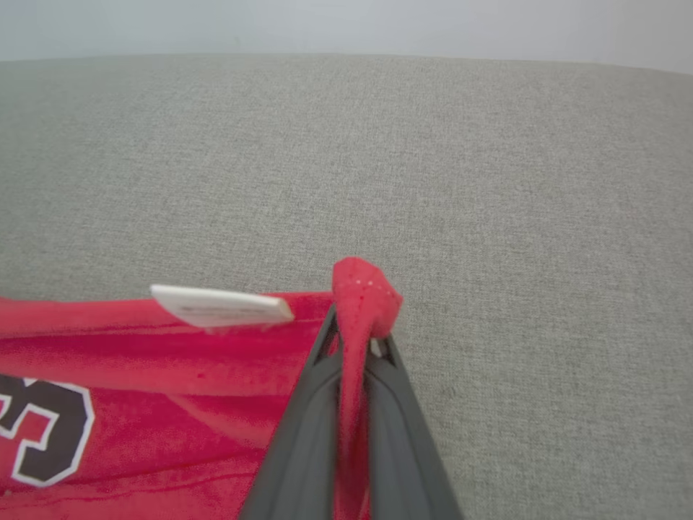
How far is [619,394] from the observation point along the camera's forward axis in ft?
0.476

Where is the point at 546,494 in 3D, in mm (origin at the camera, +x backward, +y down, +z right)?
(-130, 89, 76)

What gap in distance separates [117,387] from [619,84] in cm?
40.0

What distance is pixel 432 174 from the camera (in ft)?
0.705

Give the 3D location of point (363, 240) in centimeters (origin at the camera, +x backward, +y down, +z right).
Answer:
(-19.0, -1.0, 0.9)

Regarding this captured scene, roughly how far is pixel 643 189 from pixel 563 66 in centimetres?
17.0

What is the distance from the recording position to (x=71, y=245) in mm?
200

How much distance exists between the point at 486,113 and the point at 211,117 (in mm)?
199

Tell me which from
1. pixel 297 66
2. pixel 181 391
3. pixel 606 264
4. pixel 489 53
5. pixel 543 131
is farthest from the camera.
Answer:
pixel 489 53

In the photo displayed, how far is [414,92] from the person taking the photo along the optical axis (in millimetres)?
270

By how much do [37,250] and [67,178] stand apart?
58 millimetres

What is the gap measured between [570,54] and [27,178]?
1.950ft

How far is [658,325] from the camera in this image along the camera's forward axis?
6.27 inches

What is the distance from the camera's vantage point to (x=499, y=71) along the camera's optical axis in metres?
0.293

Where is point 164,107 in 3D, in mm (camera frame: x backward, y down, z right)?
(-275, -117, -140)

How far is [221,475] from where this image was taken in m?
0.132

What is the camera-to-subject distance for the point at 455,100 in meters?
0.263

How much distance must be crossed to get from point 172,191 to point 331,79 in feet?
0.528

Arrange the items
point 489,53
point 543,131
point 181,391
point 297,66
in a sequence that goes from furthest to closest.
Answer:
1. point 489,53
2. point 297,66
3. point 543,131
4. point 181,391

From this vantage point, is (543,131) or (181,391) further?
(543,131)

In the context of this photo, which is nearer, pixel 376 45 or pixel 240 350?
pixel 240 350

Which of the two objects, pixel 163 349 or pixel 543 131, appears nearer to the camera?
pixel 163 349

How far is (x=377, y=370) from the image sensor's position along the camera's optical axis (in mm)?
75
